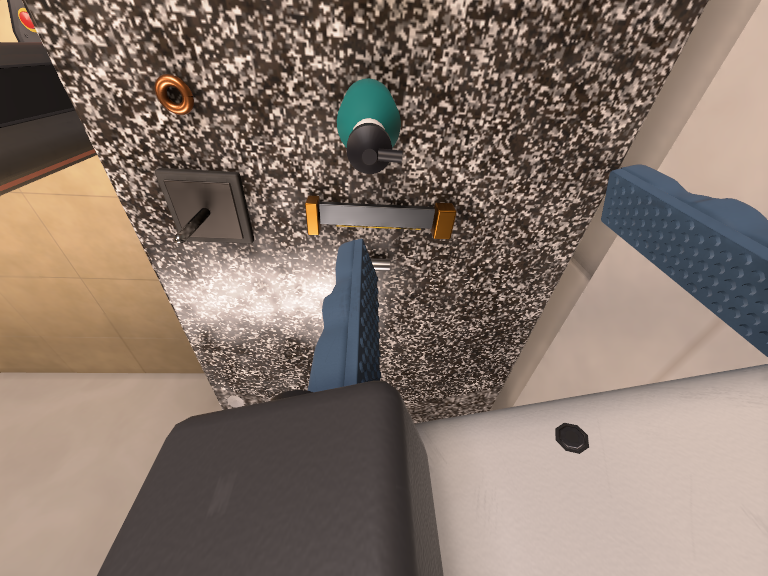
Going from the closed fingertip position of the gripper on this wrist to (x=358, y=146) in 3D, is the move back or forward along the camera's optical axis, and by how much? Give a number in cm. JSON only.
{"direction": "forward", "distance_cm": 7.0}

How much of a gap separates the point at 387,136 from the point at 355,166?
0.030 meters

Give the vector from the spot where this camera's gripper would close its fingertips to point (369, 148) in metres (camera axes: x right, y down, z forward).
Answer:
(-0.004, -0.077, 0.063)

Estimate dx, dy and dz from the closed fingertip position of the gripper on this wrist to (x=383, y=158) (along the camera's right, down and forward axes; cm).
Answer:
(0.5, -7.3, 6.9)

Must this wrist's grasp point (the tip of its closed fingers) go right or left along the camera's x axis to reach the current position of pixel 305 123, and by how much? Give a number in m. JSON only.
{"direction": "left", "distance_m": 0.087}

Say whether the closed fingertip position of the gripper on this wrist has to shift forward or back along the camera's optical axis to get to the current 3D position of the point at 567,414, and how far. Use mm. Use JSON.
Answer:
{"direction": "back", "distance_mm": 89}

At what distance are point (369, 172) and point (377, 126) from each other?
30 mm

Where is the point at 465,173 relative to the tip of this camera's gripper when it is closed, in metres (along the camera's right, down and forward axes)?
(0.113, -0.137, 0.267)

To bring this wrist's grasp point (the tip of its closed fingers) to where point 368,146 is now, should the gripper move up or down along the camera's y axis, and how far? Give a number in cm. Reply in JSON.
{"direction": "up", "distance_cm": 7.9}

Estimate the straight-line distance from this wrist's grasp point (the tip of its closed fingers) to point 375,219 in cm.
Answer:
30.4

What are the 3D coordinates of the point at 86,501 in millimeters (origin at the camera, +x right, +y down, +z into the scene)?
(-1451, 1041, 1492)

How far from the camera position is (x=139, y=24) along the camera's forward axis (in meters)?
0.299

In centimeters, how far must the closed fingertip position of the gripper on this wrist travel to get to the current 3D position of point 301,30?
30.8

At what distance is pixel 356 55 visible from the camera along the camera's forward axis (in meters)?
0.321

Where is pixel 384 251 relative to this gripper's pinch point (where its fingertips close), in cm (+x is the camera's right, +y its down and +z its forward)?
(0.6, -4.3, 33.8)

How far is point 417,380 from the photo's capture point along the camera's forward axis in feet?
2.266

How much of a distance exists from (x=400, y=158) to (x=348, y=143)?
3.8 centimetres

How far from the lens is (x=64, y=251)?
4.802ft

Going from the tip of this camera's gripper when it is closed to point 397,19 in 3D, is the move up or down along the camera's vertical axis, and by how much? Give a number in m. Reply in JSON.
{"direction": "up", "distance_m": 0.254}

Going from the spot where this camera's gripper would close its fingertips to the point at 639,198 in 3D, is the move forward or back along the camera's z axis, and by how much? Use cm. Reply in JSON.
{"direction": "back", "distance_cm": 3.3}
